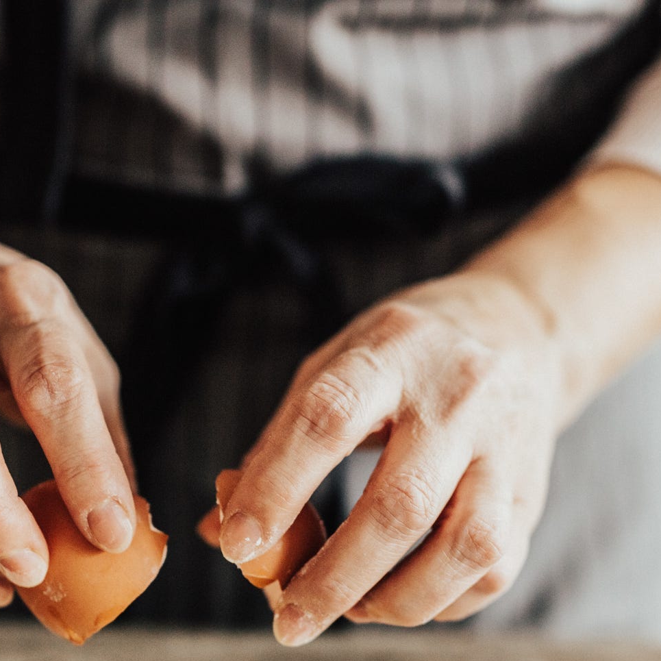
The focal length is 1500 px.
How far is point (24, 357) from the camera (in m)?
0.422
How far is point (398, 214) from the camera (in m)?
0.587
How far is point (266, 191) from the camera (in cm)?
59.4
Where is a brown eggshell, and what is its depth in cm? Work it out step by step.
Location: (88, 568)
Edge pixels: (77, 644), (135, 496)
Apparent size = sqrt((135 - 77)**2 + (644 - 496)**2) = 159 px
True size ~ 4.6 cm
Depth = focal length * true size / apparent size = 1500 * 4.6 / 159 = 43.4 cm
